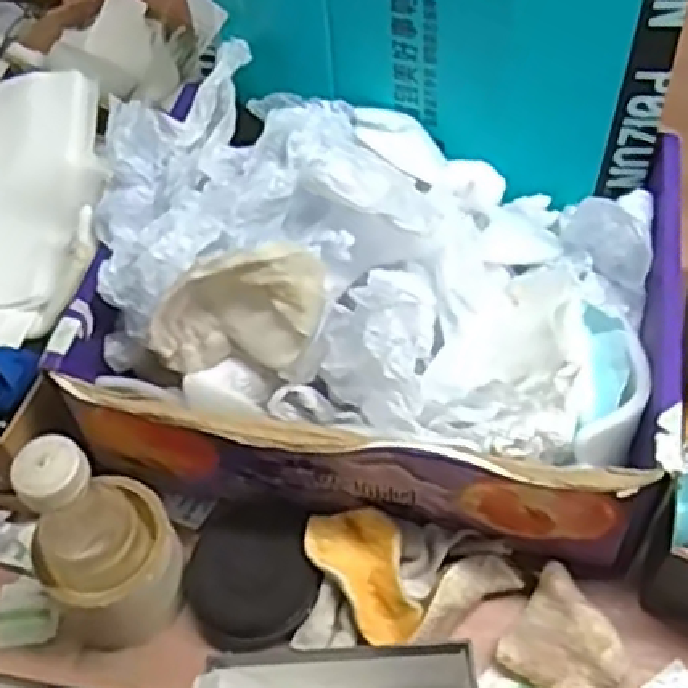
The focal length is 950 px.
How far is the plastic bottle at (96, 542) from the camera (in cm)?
59.1
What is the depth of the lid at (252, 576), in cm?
64.5
